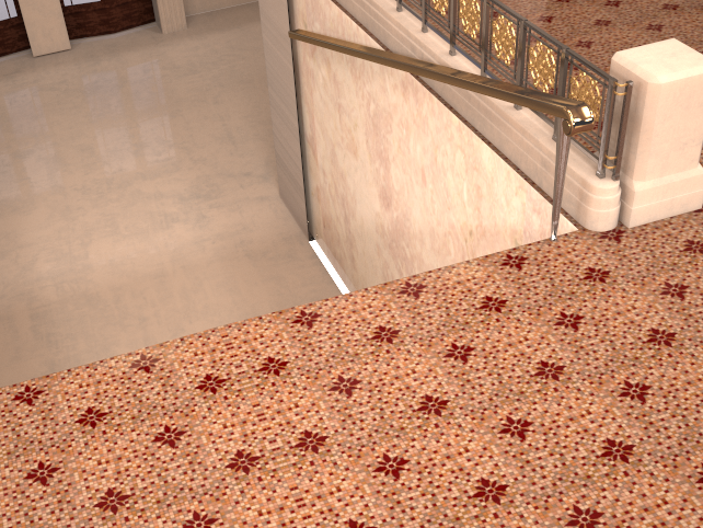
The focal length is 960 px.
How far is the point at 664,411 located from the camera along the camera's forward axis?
4.15m

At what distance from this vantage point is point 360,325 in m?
4.72

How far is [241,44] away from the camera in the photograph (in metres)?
15.4

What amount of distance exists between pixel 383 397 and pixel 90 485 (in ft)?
4.39

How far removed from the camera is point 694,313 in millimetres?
4672

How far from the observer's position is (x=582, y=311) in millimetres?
4727

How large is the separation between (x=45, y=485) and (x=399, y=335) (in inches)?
70.1

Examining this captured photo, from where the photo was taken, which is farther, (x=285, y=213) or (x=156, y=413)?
(x=285, y=213)

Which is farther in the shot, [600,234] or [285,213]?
[285,213]

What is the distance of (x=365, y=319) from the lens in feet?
15.6

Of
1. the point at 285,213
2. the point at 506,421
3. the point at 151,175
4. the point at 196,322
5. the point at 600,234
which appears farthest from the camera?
the point at 151,175

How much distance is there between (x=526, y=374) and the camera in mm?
4380

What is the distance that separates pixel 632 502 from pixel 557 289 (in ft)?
4.53

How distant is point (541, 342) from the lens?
4553 millimetres

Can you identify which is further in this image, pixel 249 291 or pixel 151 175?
pixel 151 175

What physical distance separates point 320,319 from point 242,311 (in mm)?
5100

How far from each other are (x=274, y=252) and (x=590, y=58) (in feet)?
15.0

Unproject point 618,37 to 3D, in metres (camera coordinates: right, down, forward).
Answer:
(1.89, -1.59, 7.28)

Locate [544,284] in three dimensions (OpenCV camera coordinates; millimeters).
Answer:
(959, 108, 4922)

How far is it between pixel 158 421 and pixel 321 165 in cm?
585

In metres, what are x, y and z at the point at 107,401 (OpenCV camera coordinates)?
(-1.12, 0.63, 4.35)

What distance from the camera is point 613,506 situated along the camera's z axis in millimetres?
3729

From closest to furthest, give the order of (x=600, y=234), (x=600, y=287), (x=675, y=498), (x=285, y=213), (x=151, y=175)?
(x=675, y=498) < (x=600, y=287) < (x=600, y=234) < (x=285, y=213) < (x=151, y=175)
